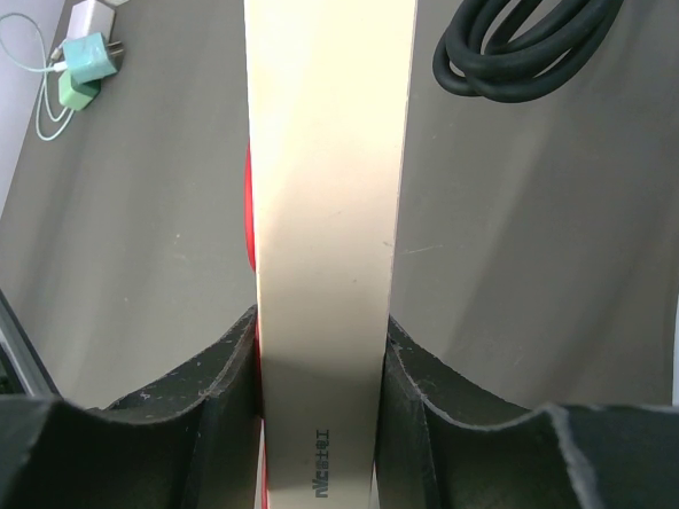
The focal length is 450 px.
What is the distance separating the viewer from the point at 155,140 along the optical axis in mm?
418

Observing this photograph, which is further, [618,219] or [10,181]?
[10,181]

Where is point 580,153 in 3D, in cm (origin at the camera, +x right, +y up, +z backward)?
(10.7, 4.5, -20.0)

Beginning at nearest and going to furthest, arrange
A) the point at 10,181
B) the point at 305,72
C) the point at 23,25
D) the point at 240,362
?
the point at 305,72 → the point at 240,362 → the point at 23,25 → the point at 10,181

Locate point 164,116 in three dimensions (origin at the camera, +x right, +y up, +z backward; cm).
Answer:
(-16.3, 12.9, -41.4)

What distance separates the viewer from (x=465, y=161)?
23.2 centimetres

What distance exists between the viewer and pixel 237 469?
90mm

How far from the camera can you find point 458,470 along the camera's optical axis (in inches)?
2.06

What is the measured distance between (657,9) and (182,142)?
336mm

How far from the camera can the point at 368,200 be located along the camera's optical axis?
8.4cm

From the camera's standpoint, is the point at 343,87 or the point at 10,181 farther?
the point at 10,181

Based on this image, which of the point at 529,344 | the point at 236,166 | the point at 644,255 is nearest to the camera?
the point at 644,255

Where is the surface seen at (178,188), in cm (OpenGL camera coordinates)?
(-13.9, 5.7, -38.4)

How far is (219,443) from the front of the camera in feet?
0.248

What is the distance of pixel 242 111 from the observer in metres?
0.346

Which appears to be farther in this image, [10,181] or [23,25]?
[10,181]

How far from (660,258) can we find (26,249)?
677 millimetres

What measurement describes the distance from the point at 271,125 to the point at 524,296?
16.5 cm

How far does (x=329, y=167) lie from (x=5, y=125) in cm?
80.4

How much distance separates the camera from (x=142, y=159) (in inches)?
16.85

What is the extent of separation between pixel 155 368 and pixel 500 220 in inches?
11.77

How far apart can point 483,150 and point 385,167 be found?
0.533ft

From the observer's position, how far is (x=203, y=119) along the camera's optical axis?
0.375m
